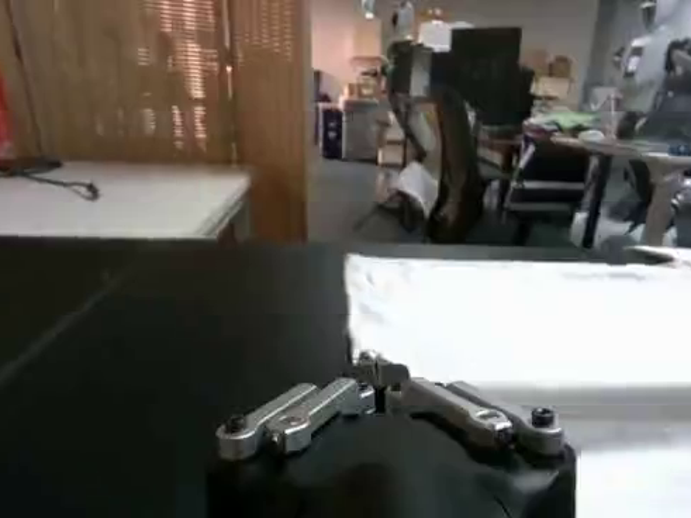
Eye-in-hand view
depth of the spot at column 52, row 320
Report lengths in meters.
0.38
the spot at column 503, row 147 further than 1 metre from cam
yes
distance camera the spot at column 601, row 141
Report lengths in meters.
1.94
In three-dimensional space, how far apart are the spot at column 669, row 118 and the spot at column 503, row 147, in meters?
0.75
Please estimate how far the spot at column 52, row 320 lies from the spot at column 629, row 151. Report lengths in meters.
1.91
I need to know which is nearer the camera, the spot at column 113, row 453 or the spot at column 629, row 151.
spot at column 113, row 453
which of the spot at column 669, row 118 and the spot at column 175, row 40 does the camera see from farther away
spot at column 669, row 118
